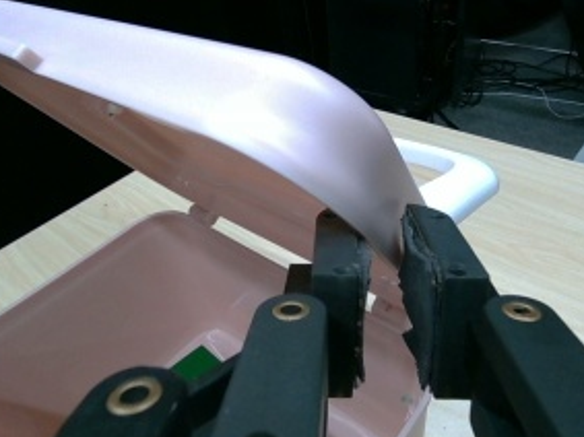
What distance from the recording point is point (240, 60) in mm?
91

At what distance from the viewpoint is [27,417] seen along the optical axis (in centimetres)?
29.2

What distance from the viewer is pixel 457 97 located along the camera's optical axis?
1.871 m

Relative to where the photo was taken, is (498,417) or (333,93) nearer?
(498,417)

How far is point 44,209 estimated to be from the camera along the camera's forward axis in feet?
3.466

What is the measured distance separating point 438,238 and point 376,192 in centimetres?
1.6

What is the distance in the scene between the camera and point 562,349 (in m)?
0.057

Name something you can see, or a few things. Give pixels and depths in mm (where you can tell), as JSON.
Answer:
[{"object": "handle", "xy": [457, 176]}, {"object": "box", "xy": [110, 314], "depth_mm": 312}]

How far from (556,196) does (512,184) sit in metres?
0.046

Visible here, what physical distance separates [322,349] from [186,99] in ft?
0.189

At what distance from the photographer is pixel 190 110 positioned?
0.091 meters

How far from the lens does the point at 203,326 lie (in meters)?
0.372

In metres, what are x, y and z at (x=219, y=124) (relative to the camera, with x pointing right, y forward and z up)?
(-0.013, 0.086, 0.018)

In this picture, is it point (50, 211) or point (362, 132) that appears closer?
point (362, 132)

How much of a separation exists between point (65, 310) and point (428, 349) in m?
0.267

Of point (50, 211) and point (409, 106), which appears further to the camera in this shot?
point (409, 106)

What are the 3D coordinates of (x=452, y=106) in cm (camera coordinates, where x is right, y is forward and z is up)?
(69.8, 187.1, 48.8)

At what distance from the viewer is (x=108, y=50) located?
4.59 inches
